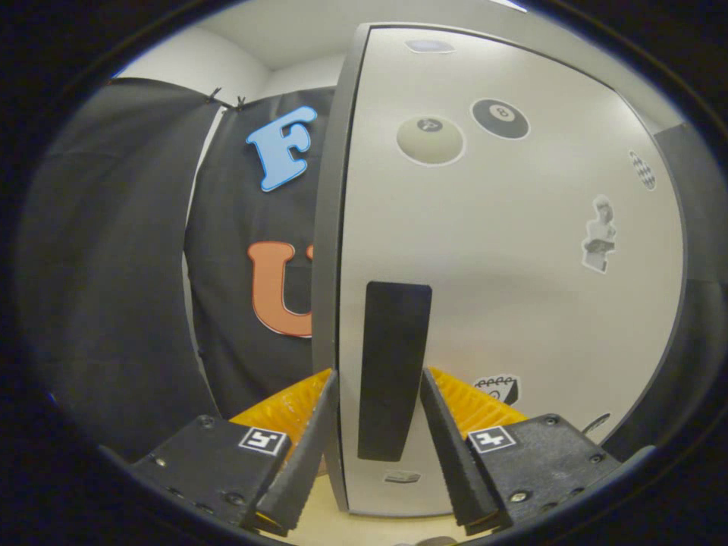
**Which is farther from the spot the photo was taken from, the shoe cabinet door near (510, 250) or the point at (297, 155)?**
The point at (297, 155)

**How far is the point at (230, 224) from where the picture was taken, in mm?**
742 mm

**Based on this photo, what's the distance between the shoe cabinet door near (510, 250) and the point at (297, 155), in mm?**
835 mm

